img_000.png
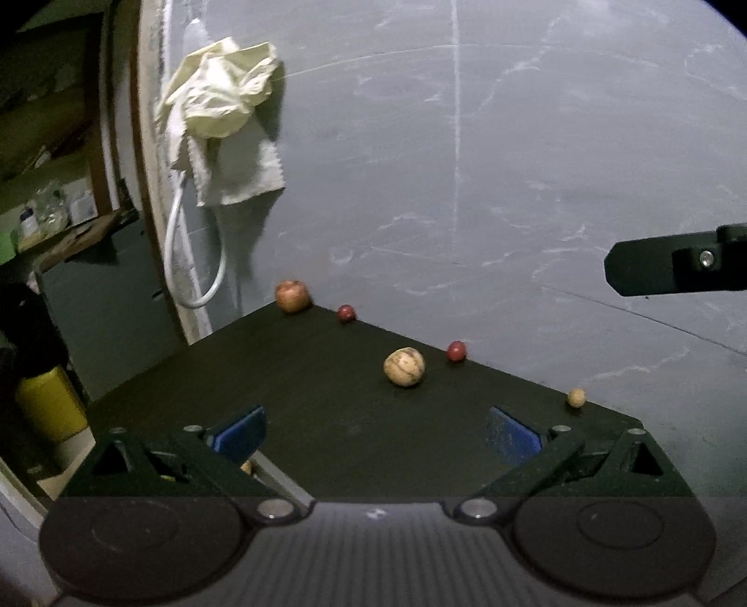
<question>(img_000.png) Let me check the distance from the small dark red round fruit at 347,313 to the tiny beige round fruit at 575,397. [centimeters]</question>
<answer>It comes to 39.5 centimeters.</answer>
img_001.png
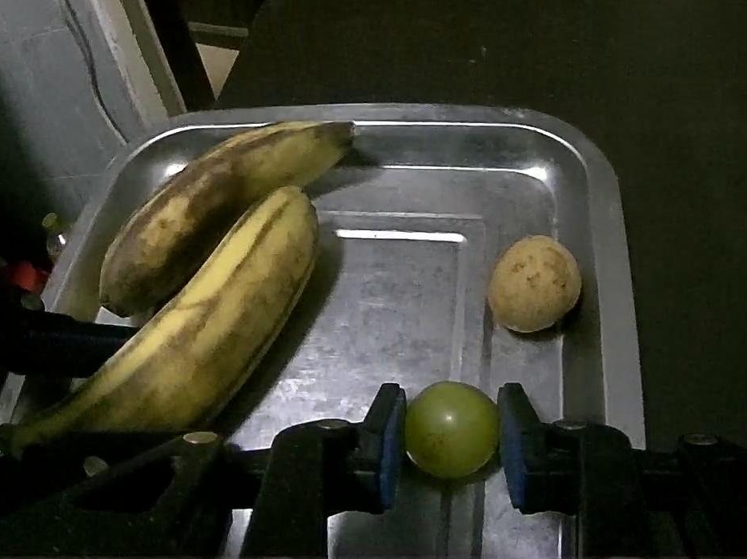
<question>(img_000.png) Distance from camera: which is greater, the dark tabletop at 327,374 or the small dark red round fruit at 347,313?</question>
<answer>the small dark red round fruit</answer>
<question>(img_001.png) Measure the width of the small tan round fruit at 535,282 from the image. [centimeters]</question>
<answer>I'd put it at 2.9 centimeters.</answer>
